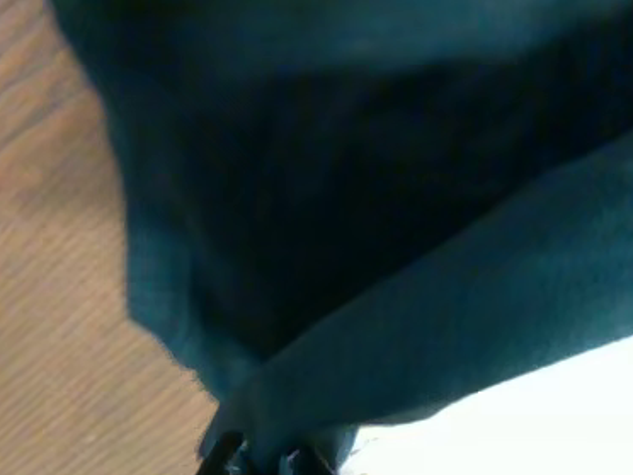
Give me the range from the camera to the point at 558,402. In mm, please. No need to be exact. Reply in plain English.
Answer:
The depth is 182 millimeters.
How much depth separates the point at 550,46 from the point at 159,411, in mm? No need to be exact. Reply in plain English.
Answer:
Approximately 28 millimeters.
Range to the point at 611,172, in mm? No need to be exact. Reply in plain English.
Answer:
Somewhere near 164 millimeters.
